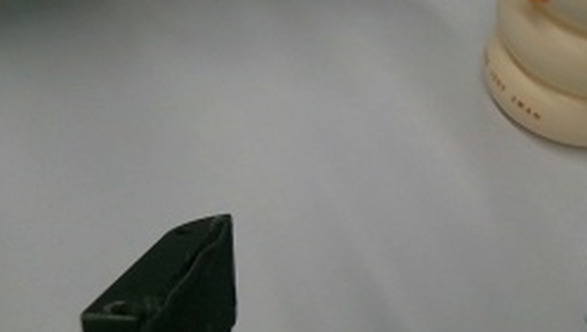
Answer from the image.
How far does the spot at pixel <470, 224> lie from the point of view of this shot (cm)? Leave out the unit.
23.1
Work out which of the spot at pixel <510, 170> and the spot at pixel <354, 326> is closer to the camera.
spot at pixel <354, 326>
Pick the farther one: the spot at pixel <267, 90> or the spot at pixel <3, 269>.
spot at pixel <267, 90>
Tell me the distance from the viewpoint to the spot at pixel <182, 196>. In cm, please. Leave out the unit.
26.2
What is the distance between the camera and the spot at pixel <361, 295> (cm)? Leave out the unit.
21.7
